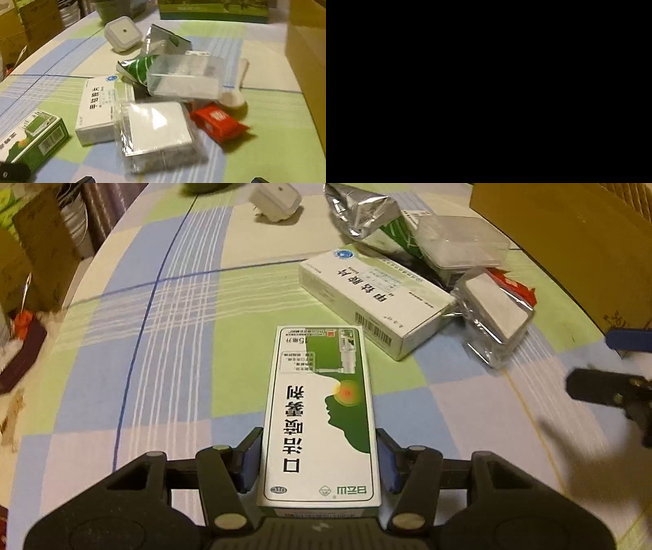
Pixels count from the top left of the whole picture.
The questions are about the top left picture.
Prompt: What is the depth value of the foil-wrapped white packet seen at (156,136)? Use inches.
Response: Roughly 8.4in.

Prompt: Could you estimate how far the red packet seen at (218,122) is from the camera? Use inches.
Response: Roughly 9.2in from the viewpoint.

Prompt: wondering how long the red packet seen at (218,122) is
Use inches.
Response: Around 2.1in long.

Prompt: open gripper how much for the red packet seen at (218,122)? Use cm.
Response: My estimate is 3.1cm.

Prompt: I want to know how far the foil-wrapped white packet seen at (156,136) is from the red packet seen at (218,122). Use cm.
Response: Around 6.5cm.

